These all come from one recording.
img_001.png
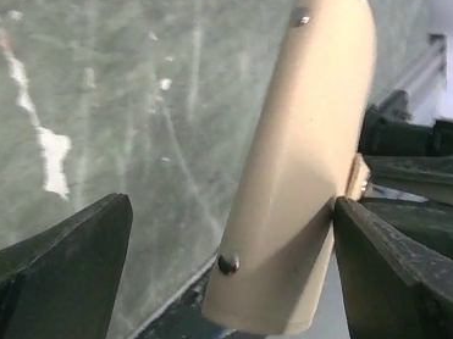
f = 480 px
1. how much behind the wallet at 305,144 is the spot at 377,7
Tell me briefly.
38.0cm behind.
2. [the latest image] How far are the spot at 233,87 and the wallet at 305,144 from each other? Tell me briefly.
About 21.3cm apart.
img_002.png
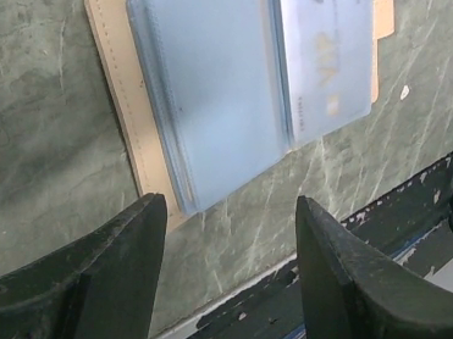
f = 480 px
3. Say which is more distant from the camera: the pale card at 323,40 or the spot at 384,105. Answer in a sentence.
The spot at 384,105 lies farther out.
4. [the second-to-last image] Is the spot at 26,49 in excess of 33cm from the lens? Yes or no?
No.
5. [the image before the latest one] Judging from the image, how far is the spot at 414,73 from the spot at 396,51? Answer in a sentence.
It comes to 7.7cm.
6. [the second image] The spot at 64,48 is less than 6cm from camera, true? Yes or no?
No.
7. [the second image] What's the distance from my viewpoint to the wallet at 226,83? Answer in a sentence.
I'd estimate 19.3cm.
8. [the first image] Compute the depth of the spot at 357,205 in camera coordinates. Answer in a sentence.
It's roughly 13.8cm from the lens.
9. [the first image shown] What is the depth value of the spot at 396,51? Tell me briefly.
Roughly 57.9cm.
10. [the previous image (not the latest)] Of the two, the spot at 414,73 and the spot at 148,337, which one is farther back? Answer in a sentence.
The spot at 414,73 is the more distant one.
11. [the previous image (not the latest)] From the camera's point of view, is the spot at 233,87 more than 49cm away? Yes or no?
No.
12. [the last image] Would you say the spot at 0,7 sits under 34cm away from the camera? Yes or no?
Yes.
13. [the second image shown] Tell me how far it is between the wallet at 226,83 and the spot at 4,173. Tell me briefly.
About 8.8cm, straight-line.
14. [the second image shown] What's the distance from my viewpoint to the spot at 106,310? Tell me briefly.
Somewhere near 9.2cm.
